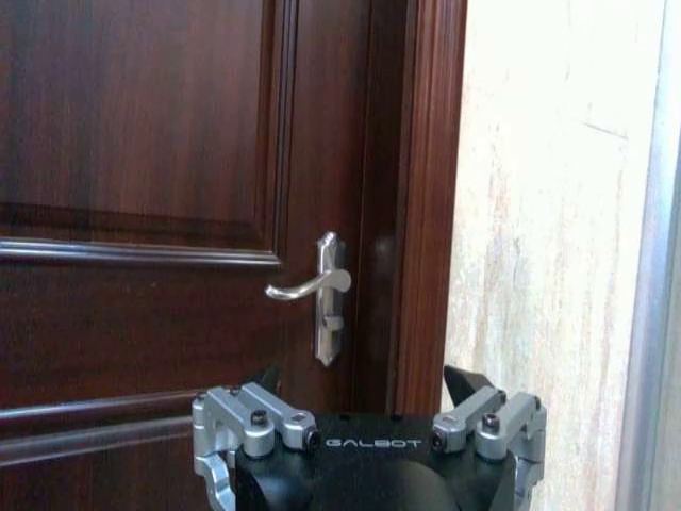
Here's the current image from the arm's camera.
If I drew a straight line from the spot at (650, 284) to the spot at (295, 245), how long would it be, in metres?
0.682 metres
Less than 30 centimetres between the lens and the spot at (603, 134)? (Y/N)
N
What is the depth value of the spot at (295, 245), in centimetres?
49.3 centimetres
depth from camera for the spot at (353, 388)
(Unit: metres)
0.527 metres
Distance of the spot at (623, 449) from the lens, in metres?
0.682 metres
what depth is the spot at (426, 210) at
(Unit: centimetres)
44.4 centimetres
